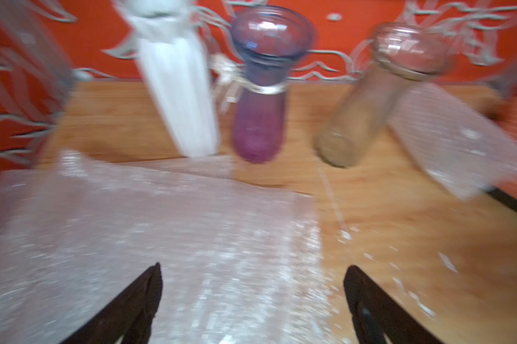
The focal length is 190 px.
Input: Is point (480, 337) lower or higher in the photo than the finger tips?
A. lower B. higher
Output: A. lower
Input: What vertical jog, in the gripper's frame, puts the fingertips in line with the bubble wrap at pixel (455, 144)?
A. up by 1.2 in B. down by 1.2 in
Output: B. down by 1.2 in
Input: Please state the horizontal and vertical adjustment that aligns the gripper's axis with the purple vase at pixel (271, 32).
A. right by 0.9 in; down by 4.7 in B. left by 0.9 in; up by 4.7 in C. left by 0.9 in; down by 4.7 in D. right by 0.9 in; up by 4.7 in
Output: D. right by 0.9 in; up by 4.7 in
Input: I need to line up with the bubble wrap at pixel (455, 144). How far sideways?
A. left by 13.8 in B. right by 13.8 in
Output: B. right by 13.8 in
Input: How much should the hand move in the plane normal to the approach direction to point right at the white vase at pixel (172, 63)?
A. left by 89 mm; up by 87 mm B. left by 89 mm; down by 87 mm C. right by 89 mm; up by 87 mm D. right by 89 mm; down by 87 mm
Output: A. left by 89 mm; up by 87 mm
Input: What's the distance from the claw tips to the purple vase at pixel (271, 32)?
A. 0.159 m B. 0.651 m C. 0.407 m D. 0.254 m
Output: D. 0.254 m
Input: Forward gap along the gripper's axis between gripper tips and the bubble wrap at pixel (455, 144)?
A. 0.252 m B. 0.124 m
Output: A. 0.252 m
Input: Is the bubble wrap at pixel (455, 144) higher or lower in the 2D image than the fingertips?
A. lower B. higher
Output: B. higher
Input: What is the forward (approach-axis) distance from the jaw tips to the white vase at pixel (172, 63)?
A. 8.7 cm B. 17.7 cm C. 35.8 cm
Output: B. 17.7 cm
